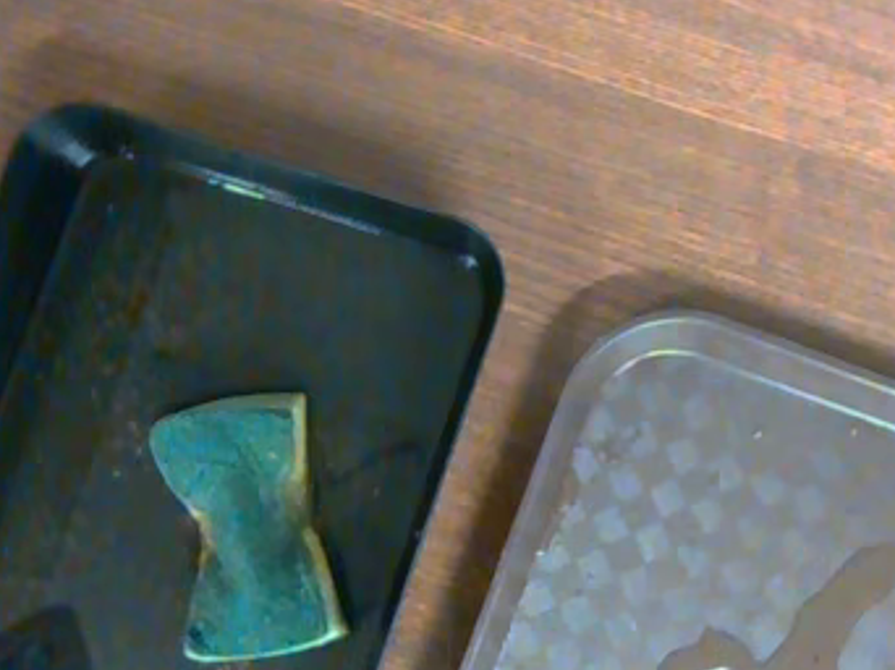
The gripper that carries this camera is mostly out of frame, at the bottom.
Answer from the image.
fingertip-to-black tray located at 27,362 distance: 12.4 inches
